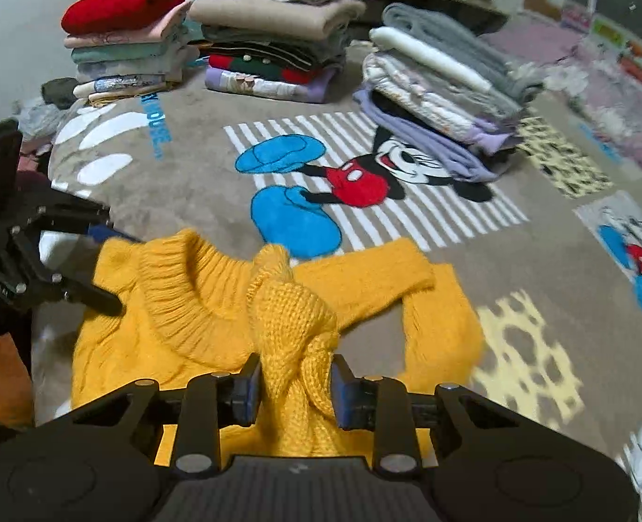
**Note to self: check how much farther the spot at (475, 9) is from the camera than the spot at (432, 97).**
Around 92.8 centimeters.

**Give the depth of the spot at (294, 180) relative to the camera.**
Around 39.9 centimeters.

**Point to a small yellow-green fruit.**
Not in this picture.

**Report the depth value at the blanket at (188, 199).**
Around 36.4 centimeters.

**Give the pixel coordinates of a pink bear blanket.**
Not found.

